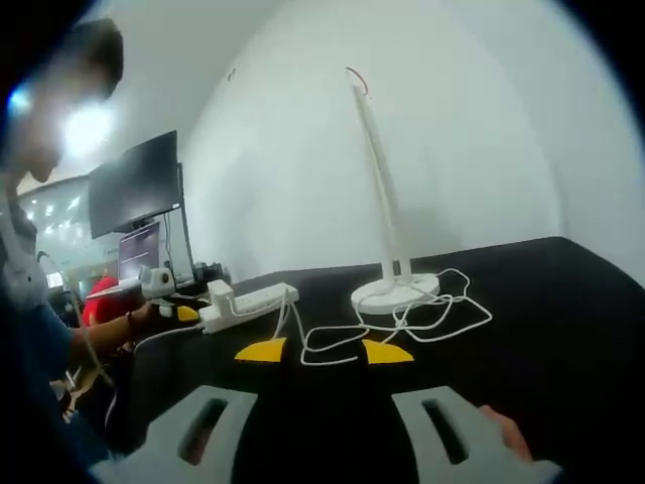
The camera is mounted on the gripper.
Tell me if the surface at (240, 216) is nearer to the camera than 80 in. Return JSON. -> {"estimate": true}
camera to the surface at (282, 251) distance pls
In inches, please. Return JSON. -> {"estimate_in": 40.5}
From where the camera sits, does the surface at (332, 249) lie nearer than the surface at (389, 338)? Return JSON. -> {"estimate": false}
